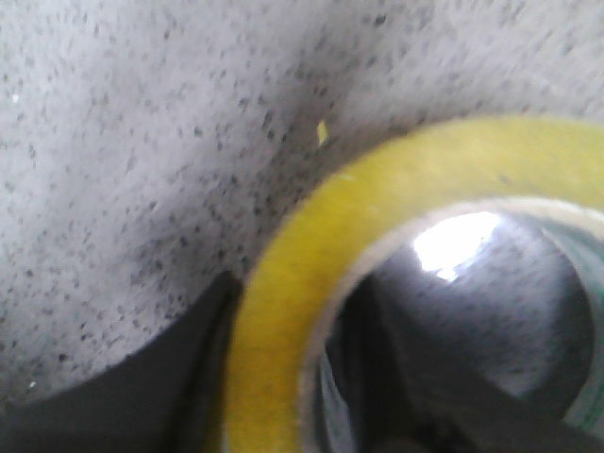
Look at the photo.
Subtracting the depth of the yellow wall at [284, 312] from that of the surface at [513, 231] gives four centimetres.
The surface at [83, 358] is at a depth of fifteen centimetres.
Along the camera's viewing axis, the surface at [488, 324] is thirteen centimetres out.
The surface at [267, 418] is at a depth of nine centimetres.
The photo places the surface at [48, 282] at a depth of fifteen centimetres.
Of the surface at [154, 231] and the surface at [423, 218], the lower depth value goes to the surface at [423, 218].
